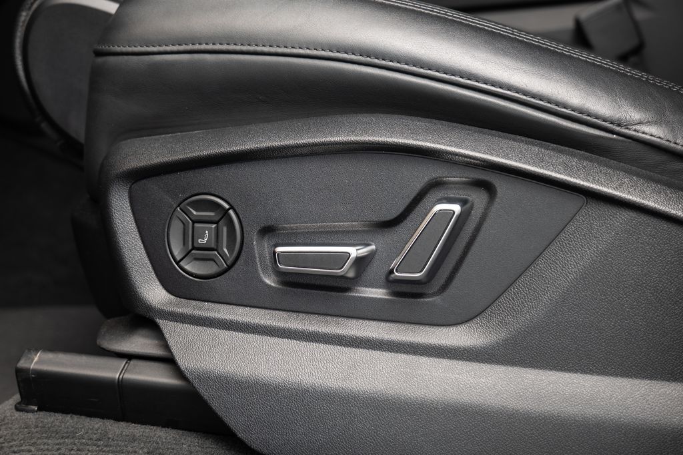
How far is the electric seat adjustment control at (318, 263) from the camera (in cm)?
46.7
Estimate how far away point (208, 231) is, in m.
0.490
